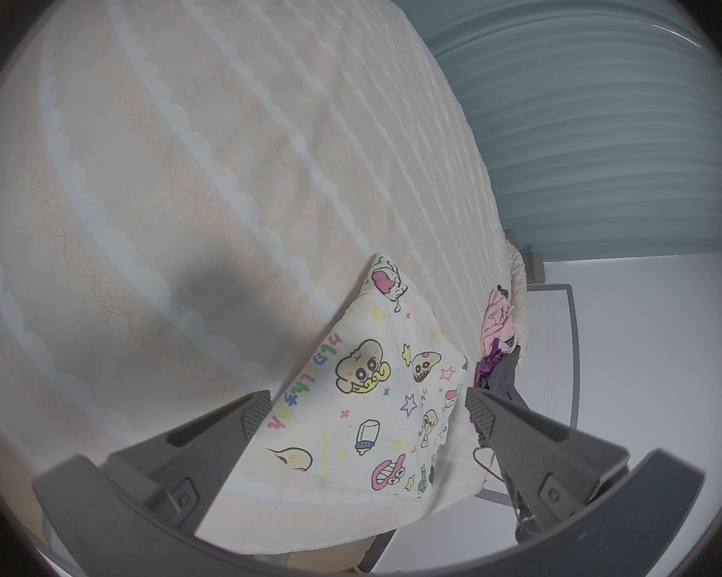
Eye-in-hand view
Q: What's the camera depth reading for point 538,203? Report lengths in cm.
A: 112.7
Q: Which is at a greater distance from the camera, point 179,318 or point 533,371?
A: point 533,371
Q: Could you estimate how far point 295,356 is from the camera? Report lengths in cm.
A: 14.9
